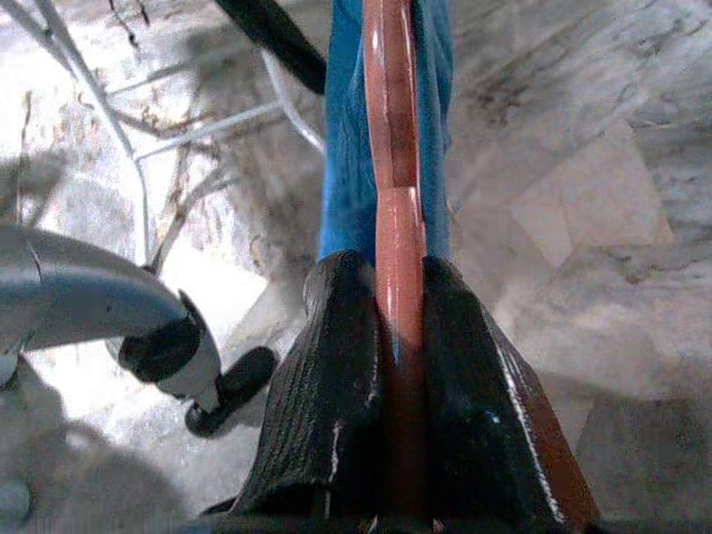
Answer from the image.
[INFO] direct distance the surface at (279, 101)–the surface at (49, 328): 669 millimetres
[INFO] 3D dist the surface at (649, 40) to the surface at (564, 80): 268 millimetres
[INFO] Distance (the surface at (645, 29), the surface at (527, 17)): 290 millimetres
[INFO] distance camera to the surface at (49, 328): 331 millimetres
